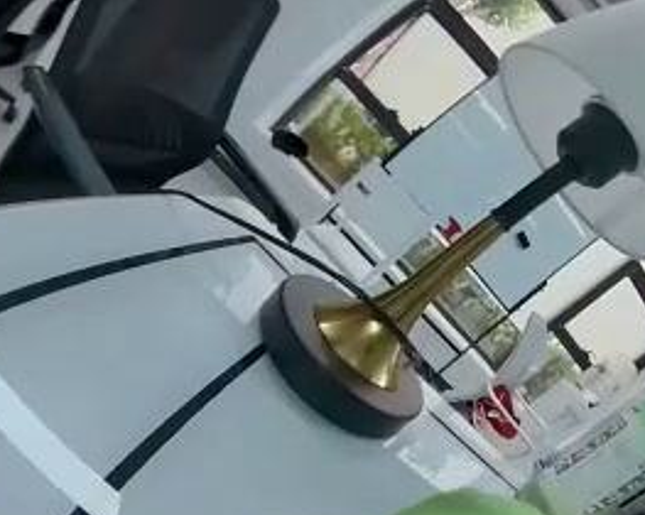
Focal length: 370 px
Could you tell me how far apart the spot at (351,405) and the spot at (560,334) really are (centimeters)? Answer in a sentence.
Between the spot at (351,405) and the spot at (560,334), the distance is 303.5 centimeters.
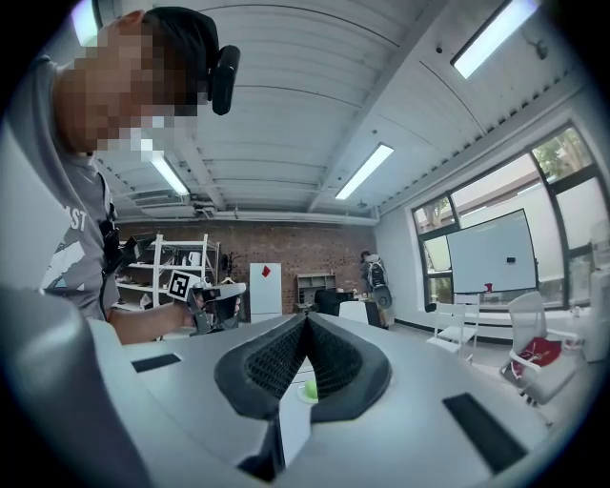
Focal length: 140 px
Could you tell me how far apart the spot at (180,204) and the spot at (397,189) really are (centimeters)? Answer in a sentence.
Between the spot at (180,204) and the spot at (397,189), the distance is 432.9 centimeters.
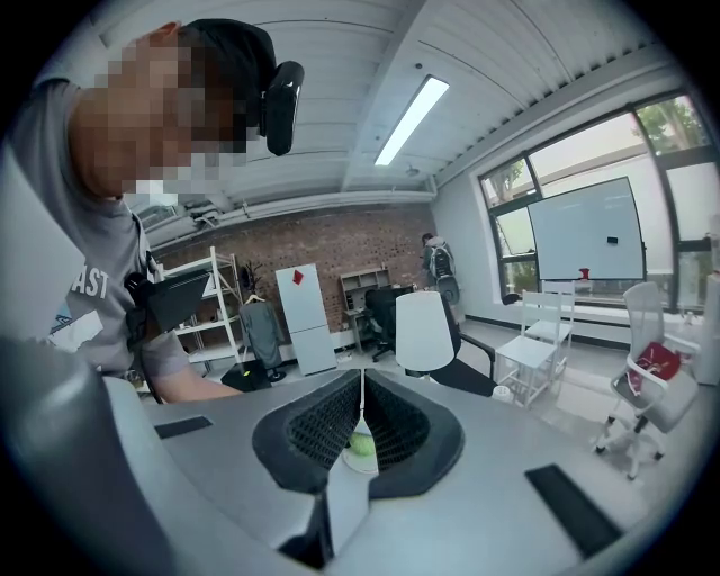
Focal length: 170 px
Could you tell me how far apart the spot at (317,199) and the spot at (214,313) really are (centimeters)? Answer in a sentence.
Between the spot at (317,199) and the spot at (214,313), the distance is 245.0 centimeters.
